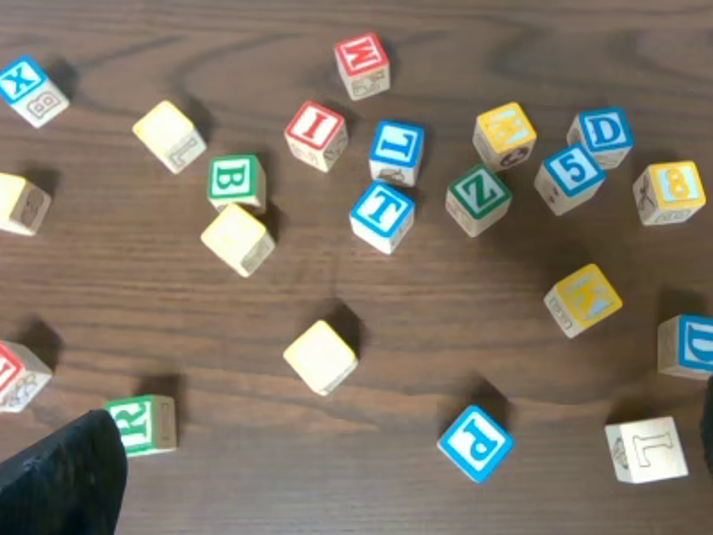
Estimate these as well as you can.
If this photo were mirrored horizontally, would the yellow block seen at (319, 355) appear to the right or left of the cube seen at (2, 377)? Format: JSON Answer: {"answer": "left"}
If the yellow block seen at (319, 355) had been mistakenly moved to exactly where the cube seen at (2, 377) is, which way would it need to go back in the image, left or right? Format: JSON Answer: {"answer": "right"}
